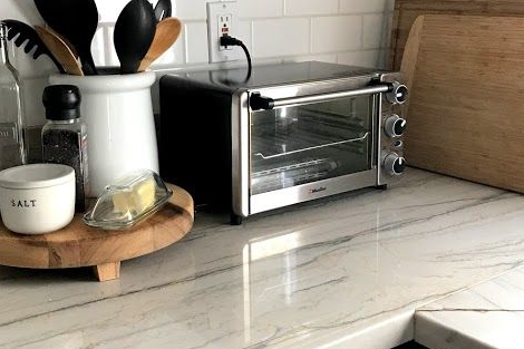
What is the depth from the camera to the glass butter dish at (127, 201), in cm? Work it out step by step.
Edges: (86, 225), (164, 182)
Real size parallel to the image plane: about 13.3 cm
Size in pixels = sqrt((164 - 86)^2 + (225 - 182)^2) = 89 px
Focal length: about 760 px
Distance = focal length * real size / size in pixels = 760 * 13.3 / 89 = 113.6 cm
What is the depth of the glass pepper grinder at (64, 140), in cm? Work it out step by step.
Edges: (77, 88), (76, 212)
Real size parallel to the image plane: about 19.0 cm
Size in pixels = sqrt((77 - 76)^2 + (212 - 88)^2) = 124 px
Distance = focal length * real size / size in pixels = 760 * 19.0 / 124 = 116.5 cm
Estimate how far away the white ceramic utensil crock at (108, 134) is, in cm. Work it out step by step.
Edges: (101, 71), (100, 195)
Real size parallel to the image plane: about 20.1 cm
Size in pixels = sqrt((101 - 100)^2 + (195 - 71)^2) = 124 px
Distance = focal length * real size / size in pixels = 760 * 20.1 / 124 = 123.2 cm
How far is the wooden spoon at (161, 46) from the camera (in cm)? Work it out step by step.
Edges: (169, 17), (146, 71)
Real size parallel to the image plane: about 10.0 cm
Size in pixels = sqrt((169 - 146)^2 + (71 - 17)^2) = 59 px
Distance = focal length * real size / size in pixels = 760 * 10.0 / 59 = 128.8 cm
